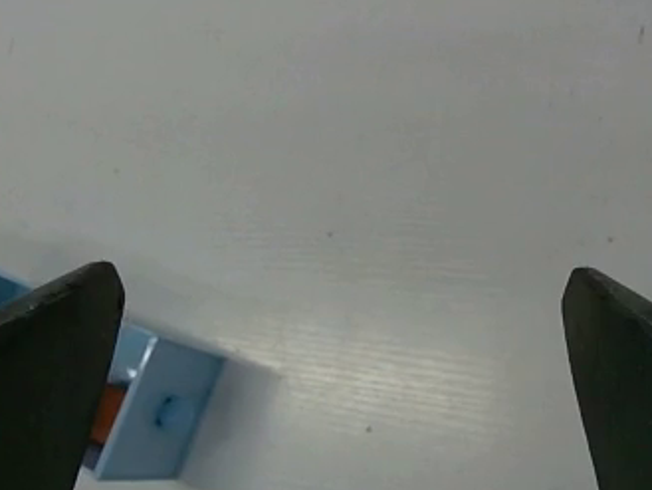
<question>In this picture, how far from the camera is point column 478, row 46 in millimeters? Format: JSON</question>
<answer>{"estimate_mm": 453}</answer>
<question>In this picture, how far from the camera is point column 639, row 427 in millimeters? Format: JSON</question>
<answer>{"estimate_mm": 107}</answer>
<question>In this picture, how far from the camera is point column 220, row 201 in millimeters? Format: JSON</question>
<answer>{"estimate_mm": 487}</answer>
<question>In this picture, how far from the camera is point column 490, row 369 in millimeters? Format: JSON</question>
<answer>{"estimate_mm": 404}</answer>
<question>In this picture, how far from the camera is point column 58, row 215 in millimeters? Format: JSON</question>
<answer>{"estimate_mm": 529}</answer>
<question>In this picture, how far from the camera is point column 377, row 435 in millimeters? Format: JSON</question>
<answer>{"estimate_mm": 417}</answer>
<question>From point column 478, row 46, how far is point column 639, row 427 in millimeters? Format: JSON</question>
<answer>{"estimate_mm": 377}</answer>
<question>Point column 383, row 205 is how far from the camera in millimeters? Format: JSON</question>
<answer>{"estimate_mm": 449}</answer>
